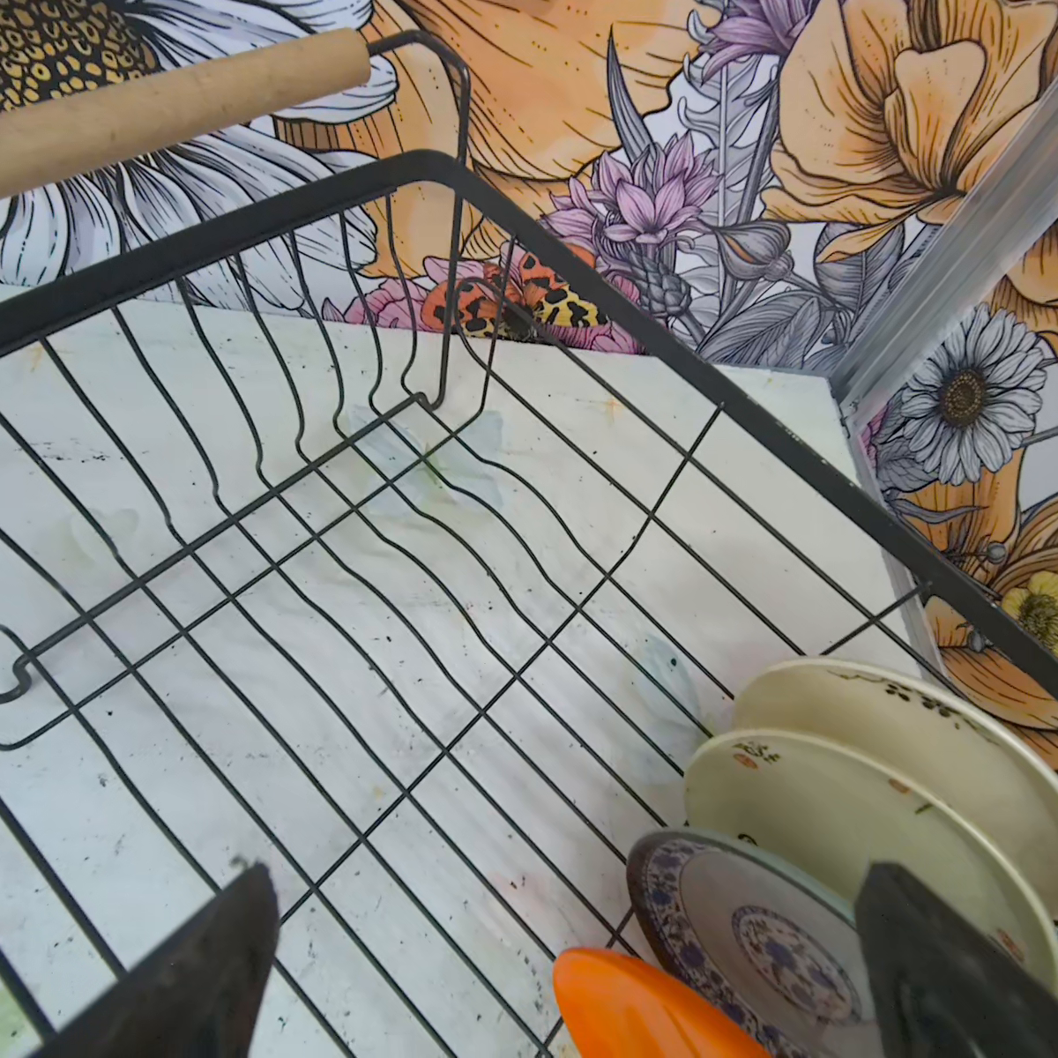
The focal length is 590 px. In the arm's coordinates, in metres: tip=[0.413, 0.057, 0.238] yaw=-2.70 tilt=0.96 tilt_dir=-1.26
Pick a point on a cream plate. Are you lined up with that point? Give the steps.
Cream plate: at (813, 784)
Going straight down, the gripper lands at: (477, 896)
Gap right in the image ≈ 0.127 m
Gap up in the image ≈ 0.037 m
Image right, in the arm's axes = (cos(yaw), sin(yaw)) = (cos(-2.70), sin(-2.70)) = (-0.904, -0.427)
Image up, in the arm's axes = (-sin(yaw), cos(yaw)) = (0.427, -0.904)
Move = gap right × image right + gap up × image up = 0.127 × (-0.904, -0.427) + 0.037 × (0.427, -0.904) = (-0.099, -0.088) m
Goal = tip + move = (0.413, 0.057) + (-0.099, -0.088) = (0.314, -0.031) m
Distance to move = √((-0.099)² + (-0.088)²) = 0.132 m
Lined up (within 0.02 m)? 0.132 ≥ 0.02, so no
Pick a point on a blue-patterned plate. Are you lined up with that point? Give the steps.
Blue-patterned plate: at (748, 931)
Going straight down, the gripper lands at: (477, 896)
Gap right in the image ≈ 0.112 m
Gap up in the image ≈ -0.013 m
Image right, in the arm's axes = (cos(yaw), sin(yaw)) = (cos(-2.70), sin(-2.70)) = (-0.904, -0.427)
Image up, in the arm's axes = (-sin(yaw), cos(yaw)) = (0.427, -0.904)
Move = gap right × image right + gap up × image up = 0.112 × (-0.904, -0.427) + (-0.013) × (0.427, -0.904) = (-0.107, -0.036) m
Goal = tip + move = (0.413, 0.057) + (-0.107, -0.036) = (0.306, 0.021) m
Distance to move = √((-0.107)² + (-0.036)²) = 0.113 m
Lined up (within 0.02 m)? 0.113 ≥ 0.02, so no
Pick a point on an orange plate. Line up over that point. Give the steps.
Orange plate: at (630, 1011)
Going straight down, the gripper lands at: (477, 896)
Gap right in the image ≈ 0.051 m
Gap up in the image ≈ -0.034 m
Image right, in the arm's axes = (cos(yaw), sin(yaw)) = (cos(-2.70), sin(-2.70)) = (-0.904, -0.427)
Image up, in the arm's axes = (-sin(yaw), cos(yaw)) = (0.427, -0.904)
Move = gap right × image right + gap up × image up = 0.051 × (-0.904, -0.427) + (-0.034) × (0.427, -0.904) = (-0.061, 0.009) m
Goal = tip + move = (0.413, 0.057) + (-0.061, 0.009) = (0.352, 0.066) m
Distance to move = √((-0.061)² + 0.009²) = 0.062 m
Lined up already (within 0.02 m)? 0.062 ≥ 0.02, so no
